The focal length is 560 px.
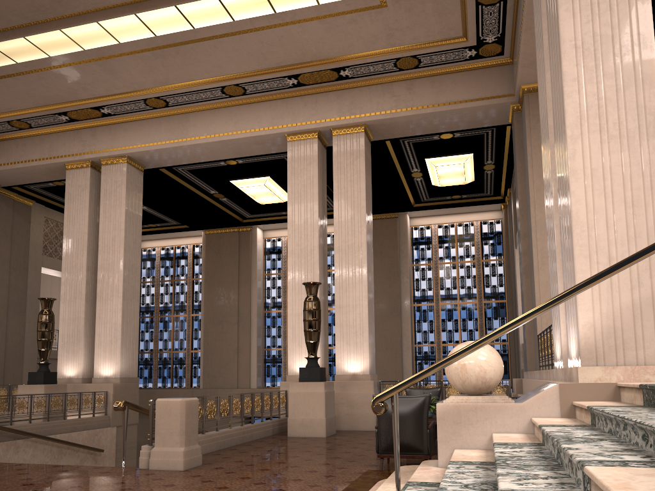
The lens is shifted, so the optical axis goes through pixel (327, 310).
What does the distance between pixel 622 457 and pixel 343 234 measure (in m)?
9.84

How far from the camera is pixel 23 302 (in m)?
16.3

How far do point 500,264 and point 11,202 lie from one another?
48.3ft

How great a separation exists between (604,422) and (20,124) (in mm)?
14756

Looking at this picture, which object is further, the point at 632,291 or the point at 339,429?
the point at 339,429

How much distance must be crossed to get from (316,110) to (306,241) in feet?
9.30

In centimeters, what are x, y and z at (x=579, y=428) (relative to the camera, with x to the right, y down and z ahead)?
(154, 72, 344)

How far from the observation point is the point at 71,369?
13.2m

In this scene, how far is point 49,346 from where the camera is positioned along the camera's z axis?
1193 cm

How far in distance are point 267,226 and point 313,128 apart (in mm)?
7958

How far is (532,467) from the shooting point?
2.78 m

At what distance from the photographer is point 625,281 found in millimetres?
4356

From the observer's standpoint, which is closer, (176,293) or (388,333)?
(388,333)

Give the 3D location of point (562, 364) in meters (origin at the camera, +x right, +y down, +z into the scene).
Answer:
(2.26, 0.52, 5.41)

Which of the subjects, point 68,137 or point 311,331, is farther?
point 68,137

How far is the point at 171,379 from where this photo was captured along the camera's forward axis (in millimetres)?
20693

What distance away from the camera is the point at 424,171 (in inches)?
595

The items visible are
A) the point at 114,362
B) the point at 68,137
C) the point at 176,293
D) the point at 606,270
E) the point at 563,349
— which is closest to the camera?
the point at 606,270

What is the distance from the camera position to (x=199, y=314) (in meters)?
20.7

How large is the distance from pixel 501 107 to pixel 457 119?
0.93 metres

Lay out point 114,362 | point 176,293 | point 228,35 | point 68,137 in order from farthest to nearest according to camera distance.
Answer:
point 176,293 > point 68,137 > point 114,362 > point 228,35

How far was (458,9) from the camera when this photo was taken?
9707mm

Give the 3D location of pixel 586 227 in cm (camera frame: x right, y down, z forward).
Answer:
(206, -65, 448)
